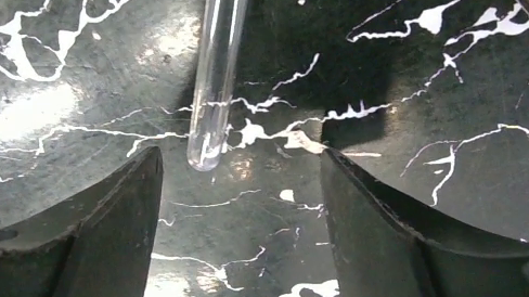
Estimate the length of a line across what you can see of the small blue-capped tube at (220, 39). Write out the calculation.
Actual size ≈ 1.2 cm
Edge pixels: (201, 37), (239, 42)
Apparent size = sqrt((239 - 201)^2 + (42 - 37)^2) = 38 px
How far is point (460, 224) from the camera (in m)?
0.081
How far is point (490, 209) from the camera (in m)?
0.154
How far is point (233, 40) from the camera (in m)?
0.138
